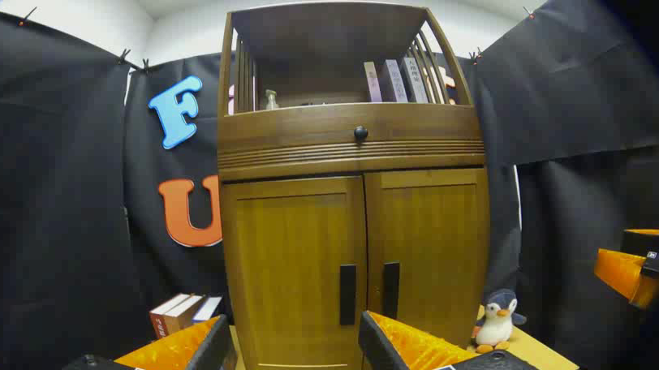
The photo places the small penguin plush toy at pixel (496, 321) at a depth of 39.8 cm.
The z-distance from the camera to the brown wooden double-door shoe cabinet at pixel (351, 234) is 45.0 cm.
From the viewpoint of this photo, the spot at pixel (487, 240) is 45.7 cm away.
Comparing the spot at pixel (406, 58) and the spot at pixel (384, 243), the smaller distance from the camera belongs to the spot at pixel (384, 243).
